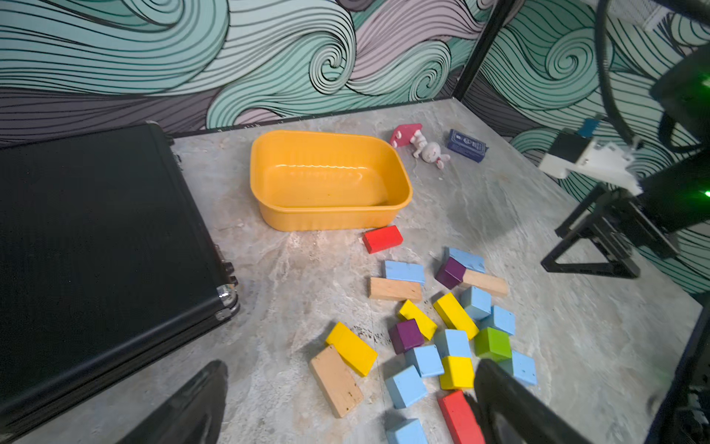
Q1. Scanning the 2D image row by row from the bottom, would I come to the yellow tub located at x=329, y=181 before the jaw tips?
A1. No.

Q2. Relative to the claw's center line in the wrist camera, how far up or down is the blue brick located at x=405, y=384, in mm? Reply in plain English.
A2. Looking through the wrist camera, the vertical separation between the gripper's forward line and the blue brick located at x=405, y=384 is 178 mm down.

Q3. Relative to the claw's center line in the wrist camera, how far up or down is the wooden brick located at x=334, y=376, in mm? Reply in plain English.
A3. Looking through the wrist camera, the vertical separation between the gripper's forward line and the wooden brick located at x=334, y=376 is 162 mm down.

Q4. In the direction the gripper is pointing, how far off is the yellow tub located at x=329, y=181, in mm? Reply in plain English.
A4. Counting only the direction the gripper points, the yellow tub is ahead of the jaw tips by 381 mm.

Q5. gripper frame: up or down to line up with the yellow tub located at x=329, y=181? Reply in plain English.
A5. For pointing at the yellow tub located at x=329, y=181, the required vertical shift in the end effector's frame is down.

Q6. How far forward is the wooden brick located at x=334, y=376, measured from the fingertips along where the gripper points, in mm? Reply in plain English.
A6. The forward distance from the fingertips along the gripper's pointing direction to the wooden brick located at x=334, y=376 is 104 mm.

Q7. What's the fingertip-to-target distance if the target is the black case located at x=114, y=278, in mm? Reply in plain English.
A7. The black case is located 267 mm from the end effector's fingertips.

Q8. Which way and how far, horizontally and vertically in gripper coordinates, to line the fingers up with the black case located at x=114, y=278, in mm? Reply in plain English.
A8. The alignment correction needed for the black case located at x=114, y=278 in the end effector's frame is 226 mm left and 61 mm down.

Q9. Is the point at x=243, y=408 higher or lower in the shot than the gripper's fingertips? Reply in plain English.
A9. The point at x=243, y=408 is lower in the shot.

